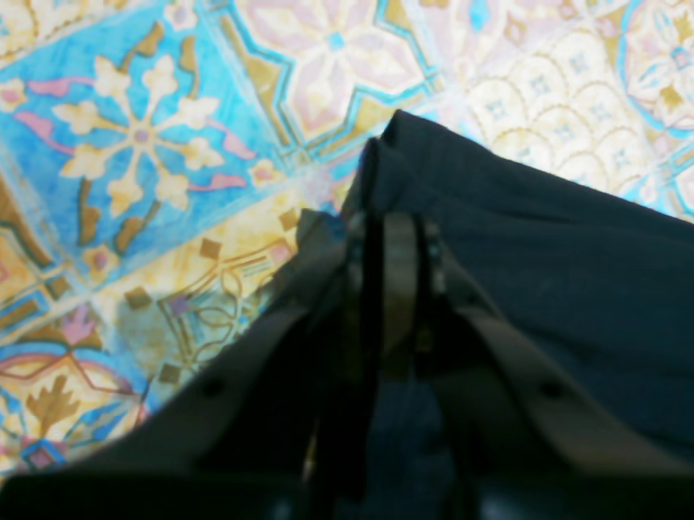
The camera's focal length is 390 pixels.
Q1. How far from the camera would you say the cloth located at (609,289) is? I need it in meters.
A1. Its depth is about 0.181 m.

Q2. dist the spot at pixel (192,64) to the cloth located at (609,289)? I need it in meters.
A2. Roughly 0.213 m.

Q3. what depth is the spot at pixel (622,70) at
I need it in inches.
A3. Close to 7.7 in.

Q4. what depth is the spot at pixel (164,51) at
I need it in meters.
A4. Somewhere near 0.165 m.

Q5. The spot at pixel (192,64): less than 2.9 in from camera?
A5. No

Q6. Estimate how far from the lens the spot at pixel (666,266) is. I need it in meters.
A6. Estimated at 0.184 m.

